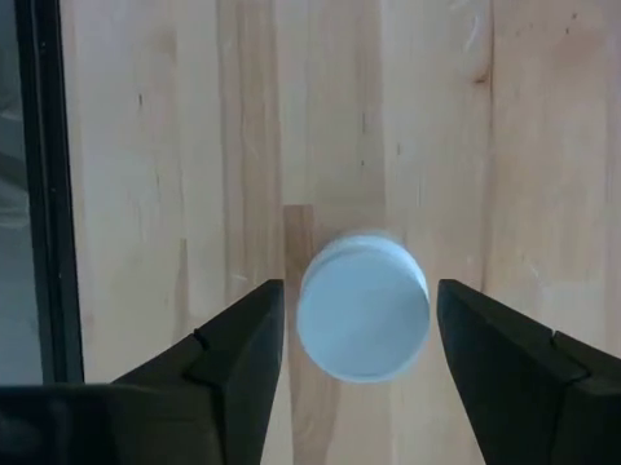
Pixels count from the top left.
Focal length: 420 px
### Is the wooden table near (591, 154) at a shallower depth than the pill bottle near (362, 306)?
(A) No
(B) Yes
A

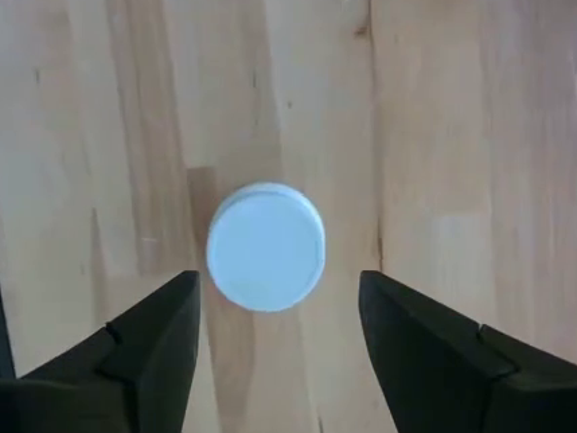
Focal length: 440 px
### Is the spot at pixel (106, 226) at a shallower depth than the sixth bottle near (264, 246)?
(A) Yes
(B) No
B

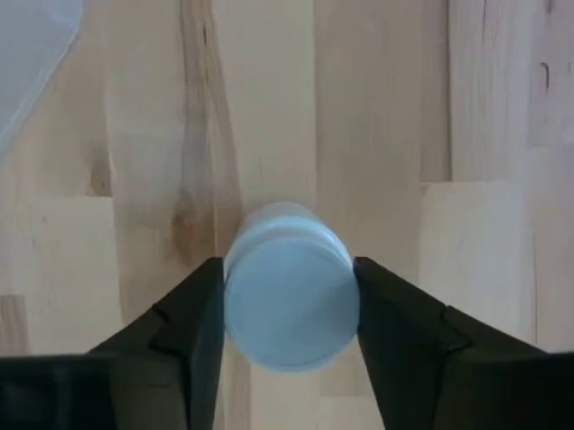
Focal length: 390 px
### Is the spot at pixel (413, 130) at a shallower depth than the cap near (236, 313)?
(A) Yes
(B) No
B

